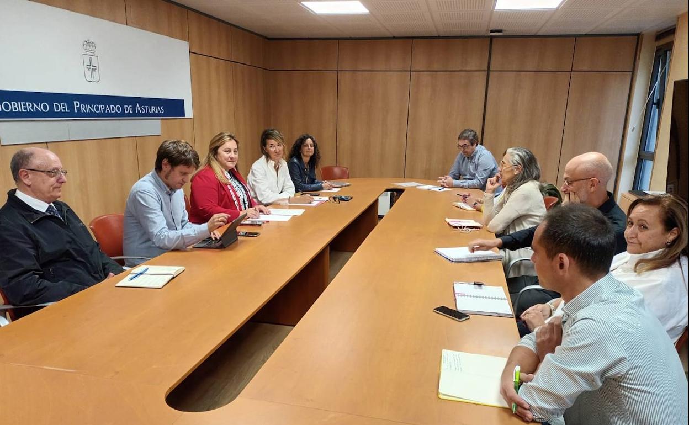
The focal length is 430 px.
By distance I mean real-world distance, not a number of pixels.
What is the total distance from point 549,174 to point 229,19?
4.89 metres

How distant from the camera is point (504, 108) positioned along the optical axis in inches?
248

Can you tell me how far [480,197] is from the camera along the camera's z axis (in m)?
4.59

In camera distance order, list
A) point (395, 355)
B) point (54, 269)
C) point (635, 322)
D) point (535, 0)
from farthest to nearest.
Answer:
1. point (535, 0)
2. point (54, 269)
3. point (395, 355)
4. point (635, 322)

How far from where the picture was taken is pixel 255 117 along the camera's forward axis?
6.59 m

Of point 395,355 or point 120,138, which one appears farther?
point 120,138

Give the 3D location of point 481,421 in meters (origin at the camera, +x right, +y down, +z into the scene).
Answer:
(0.38, 0.58, 1.19)

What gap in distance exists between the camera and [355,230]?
17.0 ft

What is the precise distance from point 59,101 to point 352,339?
3159 mm

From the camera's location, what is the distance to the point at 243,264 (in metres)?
2.32

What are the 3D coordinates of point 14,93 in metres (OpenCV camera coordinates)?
(-2.32, -0.83, 3.03)

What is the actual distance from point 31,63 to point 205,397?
271 centimetres

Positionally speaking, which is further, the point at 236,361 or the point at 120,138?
the point at 120,138

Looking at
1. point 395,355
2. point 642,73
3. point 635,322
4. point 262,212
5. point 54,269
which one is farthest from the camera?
point 642,73

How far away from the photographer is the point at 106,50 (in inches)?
148

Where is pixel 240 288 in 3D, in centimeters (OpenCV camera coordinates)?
(-48, 35, 200)

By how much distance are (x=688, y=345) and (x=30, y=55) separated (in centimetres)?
401

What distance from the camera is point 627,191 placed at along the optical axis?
5.40m

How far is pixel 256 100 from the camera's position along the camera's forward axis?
6.58m

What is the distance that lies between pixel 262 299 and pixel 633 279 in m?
1.52

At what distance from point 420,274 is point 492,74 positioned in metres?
4.90

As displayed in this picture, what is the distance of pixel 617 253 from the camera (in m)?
2.39

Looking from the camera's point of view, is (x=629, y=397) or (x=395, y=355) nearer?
(x=629, y=397)
